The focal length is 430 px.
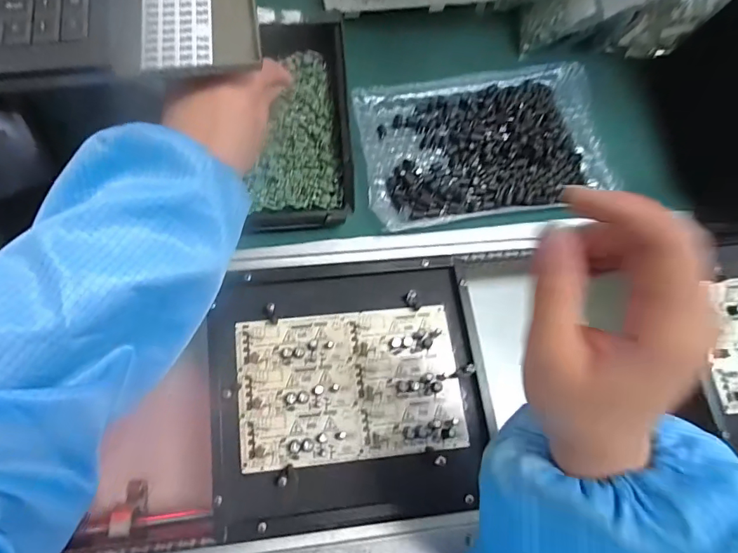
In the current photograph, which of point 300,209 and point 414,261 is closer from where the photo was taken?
point 300,209

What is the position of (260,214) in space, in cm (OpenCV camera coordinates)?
(-10.5, -5.8, 40.1)

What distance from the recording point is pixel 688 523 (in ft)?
0.645

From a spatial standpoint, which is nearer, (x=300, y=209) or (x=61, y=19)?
(x=61, y=19)

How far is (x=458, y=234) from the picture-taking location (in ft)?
1.517

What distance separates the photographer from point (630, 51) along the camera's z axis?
22.77 inches

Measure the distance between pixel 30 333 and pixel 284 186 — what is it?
24.4 centimetres

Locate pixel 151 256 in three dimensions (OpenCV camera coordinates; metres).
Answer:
(-0.142, -0.012, 0.266)

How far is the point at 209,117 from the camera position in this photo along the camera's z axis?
1.050ft

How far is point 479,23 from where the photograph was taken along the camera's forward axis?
55.3cm

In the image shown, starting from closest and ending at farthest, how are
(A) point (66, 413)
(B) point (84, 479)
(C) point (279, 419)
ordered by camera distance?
1. (A) point (66, 413)
2. (B) point (84, 479)
3. (C) point (279, 419)

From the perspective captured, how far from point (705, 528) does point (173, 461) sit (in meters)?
0.445

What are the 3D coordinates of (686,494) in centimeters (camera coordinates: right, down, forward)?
(13.9, 9.8, 20.7)

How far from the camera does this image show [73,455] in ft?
0.865

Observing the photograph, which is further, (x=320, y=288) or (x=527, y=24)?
(x=527, y=24)

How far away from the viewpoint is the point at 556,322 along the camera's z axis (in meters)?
0.207

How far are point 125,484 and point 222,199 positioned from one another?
34.8 cm

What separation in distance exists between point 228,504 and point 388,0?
1.823ft

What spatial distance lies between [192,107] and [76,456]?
25.9 cm

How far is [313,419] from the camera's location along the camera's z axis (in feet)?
1.287

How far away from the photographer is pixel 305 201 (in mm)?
408

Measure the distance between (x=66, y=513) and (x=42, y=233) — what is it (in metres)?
0.189

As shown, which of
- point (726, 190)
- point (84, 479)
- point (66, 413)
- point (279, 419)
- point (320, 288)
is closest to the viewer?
point (66, 413)
